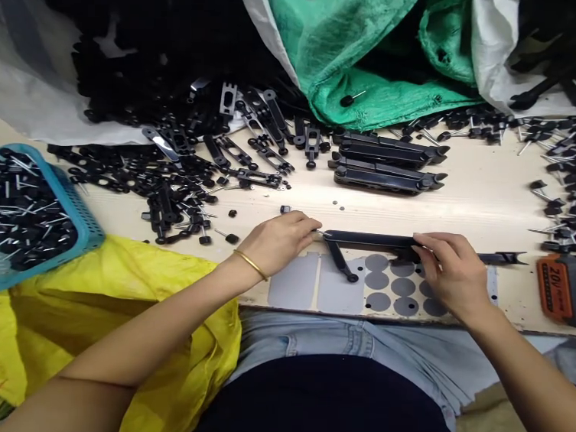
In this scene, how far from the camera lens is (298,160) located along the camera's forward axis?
1.260 feet

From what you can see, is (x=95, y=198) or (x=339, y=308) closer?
(x=339, y=308)

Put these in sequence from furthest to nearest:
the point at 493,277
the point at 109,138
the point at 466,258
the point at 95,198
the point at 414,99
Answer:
the point at 95,198, the point at 109,138, the point at 414,99, the point at 493,277, the point at 466,258

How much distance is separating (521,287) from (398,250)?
7.30 inches

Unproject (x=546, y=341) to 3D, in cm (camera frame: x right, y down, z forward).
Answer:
(41.1, 26.3, 33.2)

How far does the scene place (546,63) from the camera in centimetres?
34.9

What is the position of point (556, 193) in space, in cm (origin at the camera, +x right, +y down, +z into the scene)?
(39.3, -4.4, 31.1)

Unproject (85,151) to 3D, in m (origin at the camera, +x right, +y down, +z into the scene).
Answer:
(-0.330, -0.140, 0.439)

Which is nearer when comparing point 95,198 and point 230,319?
point 230,319

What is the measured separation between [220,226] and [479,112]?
456 millimetres

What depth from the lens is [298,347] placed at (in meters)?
0.303

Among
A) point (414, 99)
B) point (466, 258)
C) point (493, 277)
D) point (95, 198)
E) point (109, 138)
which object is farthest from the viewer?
point (95, 198)

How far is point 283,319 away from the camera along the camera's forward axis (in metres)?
0.394

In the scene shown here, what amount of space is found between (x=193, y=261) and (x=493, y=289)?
0.428 m

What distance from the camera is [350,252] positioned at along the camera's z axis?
0.345 m

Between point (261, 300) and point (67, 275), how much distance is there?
1.005 feet

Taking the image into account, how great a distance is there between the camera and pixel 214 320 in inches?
13.39

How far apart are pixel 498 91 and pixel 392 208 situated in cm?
26.4

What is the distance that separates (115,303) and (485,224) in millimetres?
658

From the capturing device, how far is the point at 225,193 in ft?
1.304

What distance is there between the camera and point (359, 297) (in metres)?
0.330

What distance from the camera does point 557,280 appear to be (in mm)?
269

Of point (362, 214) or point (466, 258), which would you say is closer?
point (466, 258)
